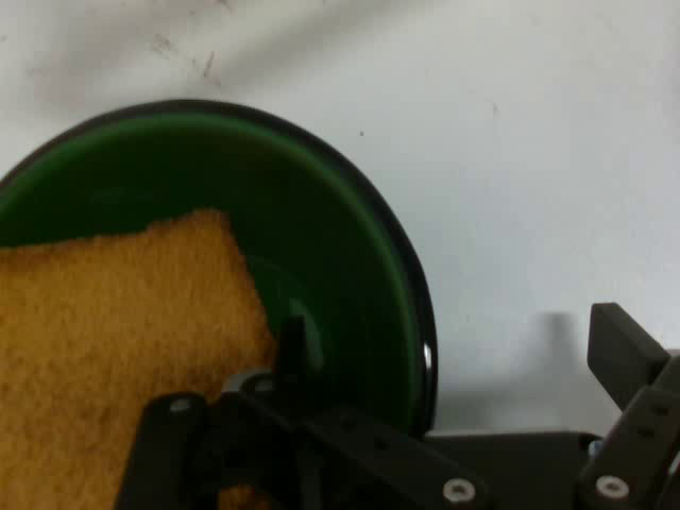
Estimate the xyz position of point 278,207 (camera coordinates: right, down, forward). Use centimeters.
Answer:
(-1.8, -1.4, 19.0)

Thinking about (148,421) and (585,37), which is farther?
(585,37)

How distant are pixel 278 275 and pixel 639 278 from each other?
108 mm

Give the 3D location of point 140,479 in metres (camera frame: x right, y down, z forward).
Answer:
(-0.033, 0.037, 0.106)

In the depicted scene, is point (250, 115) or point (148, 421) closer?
point (148, 421)

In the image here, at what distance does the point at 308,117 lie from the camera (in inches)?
8.28

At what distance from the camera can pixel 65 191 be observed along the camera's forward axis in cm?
18.7

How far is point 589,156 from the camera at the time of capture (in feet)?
0.634

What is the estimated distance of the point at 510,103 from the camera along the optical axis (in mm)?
199

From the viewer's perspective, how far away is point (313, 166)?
0.172 meters

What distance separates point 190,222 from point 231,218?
0.041 ft

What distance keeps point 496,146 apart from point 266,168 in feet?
0.236

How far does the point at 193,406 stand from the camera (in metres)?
0.127

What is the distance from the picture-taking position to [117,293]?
18.3 cm

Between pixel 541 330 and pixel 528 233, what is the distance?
2.9cm

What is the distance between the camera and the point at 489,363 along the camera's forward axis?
0.193 meters

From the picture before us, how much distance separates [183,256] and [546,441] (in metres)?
0.117

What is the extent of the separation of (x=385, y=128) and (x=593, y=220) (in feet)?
0.227

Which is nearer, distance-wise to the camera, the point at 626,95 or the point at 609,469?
the point at 609,469

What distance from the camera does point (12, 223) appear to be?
0.187 meters

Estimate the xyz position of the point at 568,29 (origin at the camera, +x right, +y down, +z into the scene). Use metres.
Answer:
(0.069, -0.069, 0.198)
